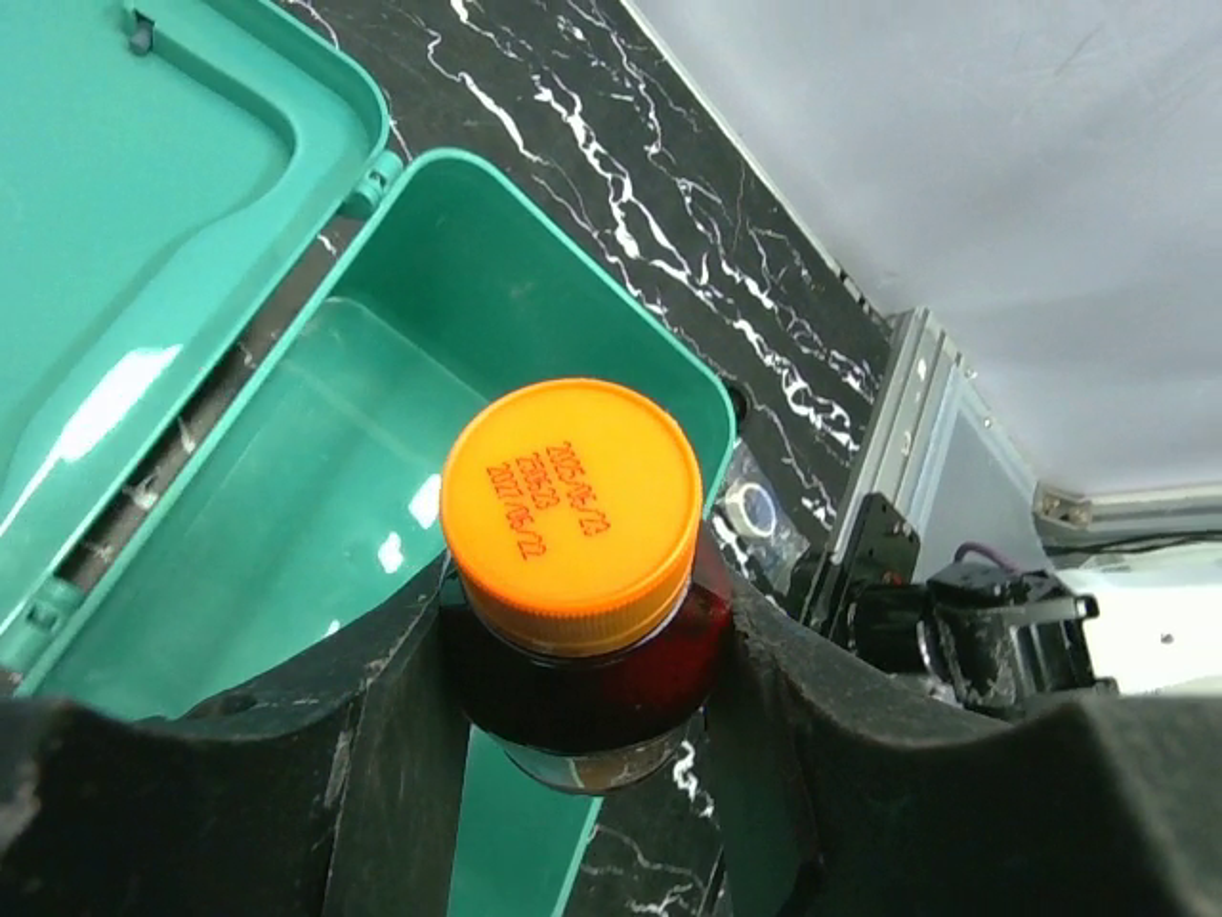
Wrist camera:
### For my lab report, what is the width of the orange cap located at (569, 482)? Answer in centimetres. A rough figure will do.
Around 3 centimetres across.

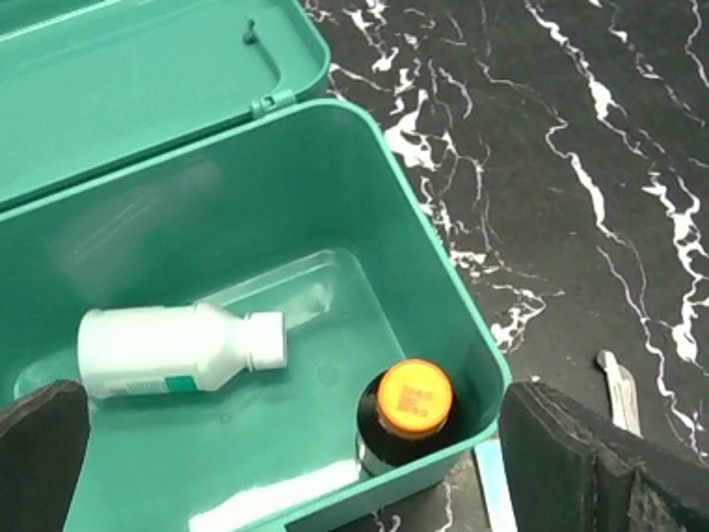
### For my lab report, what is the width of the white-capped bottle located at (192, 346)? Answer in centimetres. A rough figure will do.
Around 4 centimetres across.

